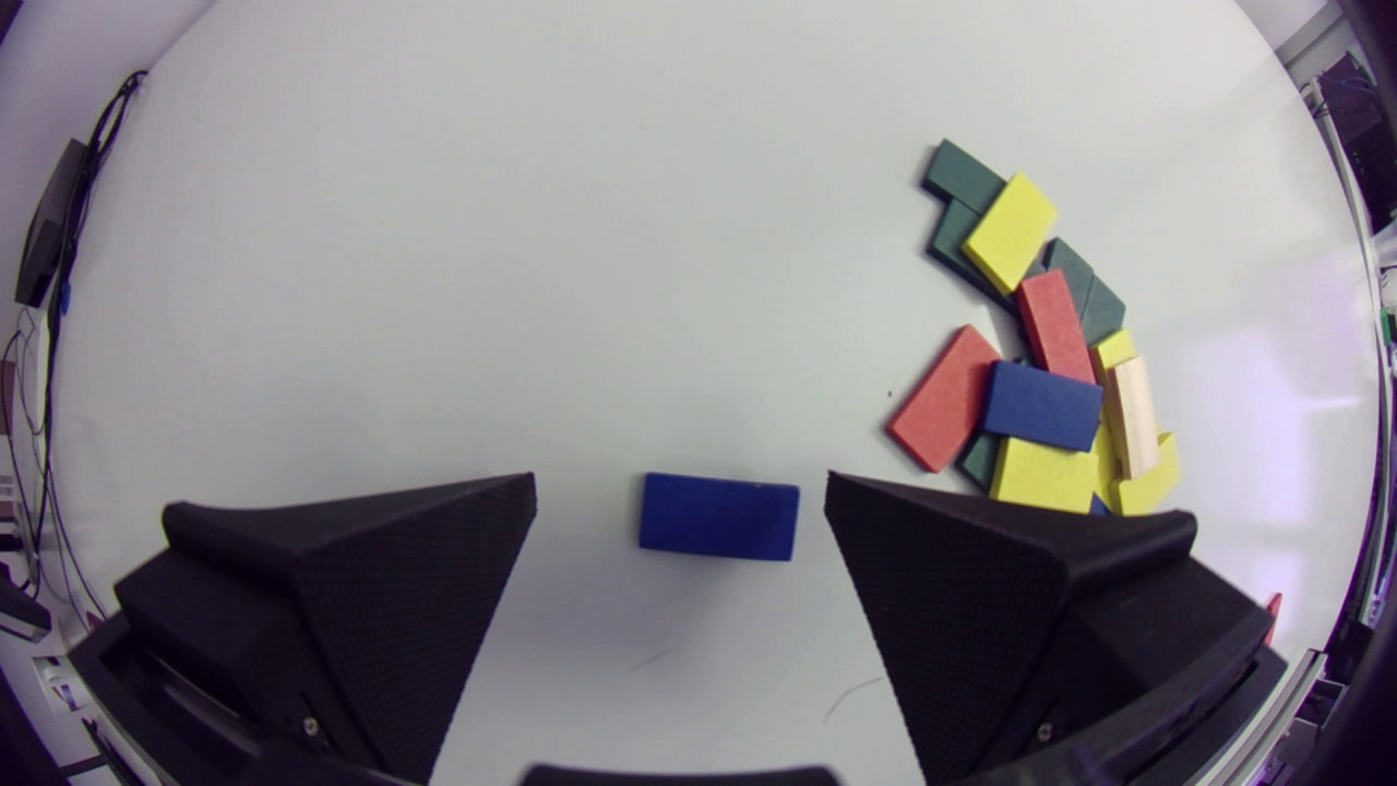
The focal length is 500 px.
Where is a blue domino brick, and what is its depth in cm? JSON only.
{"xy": [711, 516], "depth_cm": 12.9}
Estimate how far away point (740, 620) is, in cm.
12.8
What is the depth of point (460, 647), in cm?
7.3
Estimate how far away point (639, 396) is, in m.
0.138
